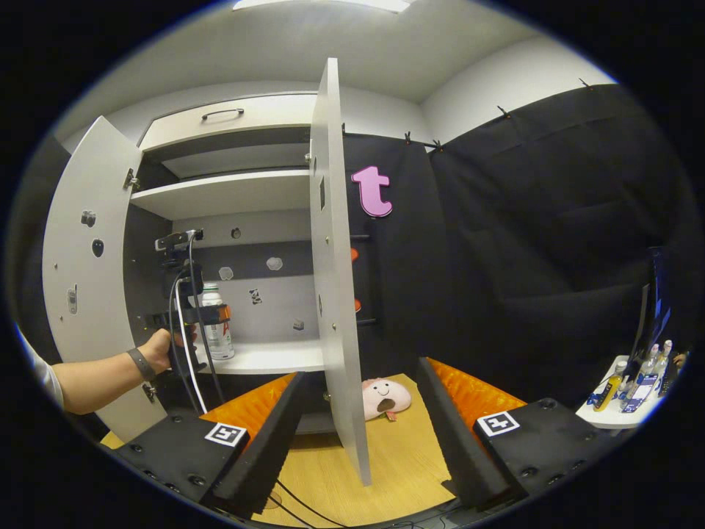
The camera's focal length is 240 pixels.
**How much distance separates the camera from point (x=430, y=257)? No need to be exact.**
108 centimeters.

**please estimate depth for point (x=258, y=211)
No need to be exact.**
70 centimeters.

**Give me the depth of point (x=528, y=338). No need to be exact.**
74 centimeters.

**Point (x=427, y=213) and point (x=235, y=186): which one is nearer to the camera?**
Point (x=235, y=186).

